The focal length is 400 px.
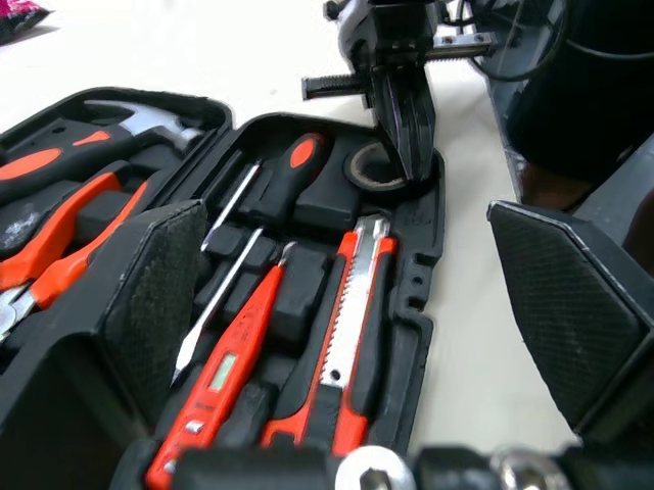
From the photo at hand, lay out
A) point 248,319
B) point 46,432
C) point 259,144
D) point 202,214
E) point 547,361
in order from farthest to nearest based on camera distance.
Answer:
point 259,144
point 248,319
point 202,214
point 547,361
point 46,432

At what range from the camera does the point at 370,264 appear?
0.665ft

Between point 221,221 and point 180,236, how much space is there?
0.148 meters

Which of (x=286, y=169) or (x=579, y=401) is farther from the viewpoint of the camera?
(x=286, y=169)

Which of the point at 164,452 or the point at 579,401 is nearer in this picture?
the point at 579,401

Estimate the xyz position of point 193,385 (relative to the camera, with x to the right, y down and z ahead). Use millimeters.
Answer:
(-55, 59, 165)

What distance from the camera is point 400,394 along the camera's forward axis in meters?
0.155

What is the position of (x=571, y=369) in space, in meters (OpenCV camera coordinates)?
(0.042, 0.022, 0.069)

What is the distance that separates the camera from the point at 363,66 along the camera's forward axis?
0.247 m

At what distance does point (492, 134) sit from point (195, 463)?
0.348m

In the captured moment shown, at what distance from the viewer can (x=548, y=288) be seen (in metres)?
0.075

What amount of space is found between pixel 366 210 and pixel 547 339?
163 mm

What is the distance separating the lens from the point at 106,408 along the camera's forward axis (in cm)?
6.1

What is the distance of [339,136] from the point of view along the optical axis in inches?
10.68

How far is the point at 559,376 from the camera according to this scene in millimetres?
72

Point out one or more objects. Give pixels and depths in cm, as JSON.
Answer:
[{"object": "black tape roll", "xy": [366, 167], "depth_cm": 24.8}, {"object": "moulded black plastic tool case", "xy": [421, 276], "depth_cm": 18.9}]

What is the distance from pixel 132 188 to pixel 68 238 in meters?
0.050

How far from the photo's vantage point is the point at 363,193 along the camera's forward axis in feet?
0.771
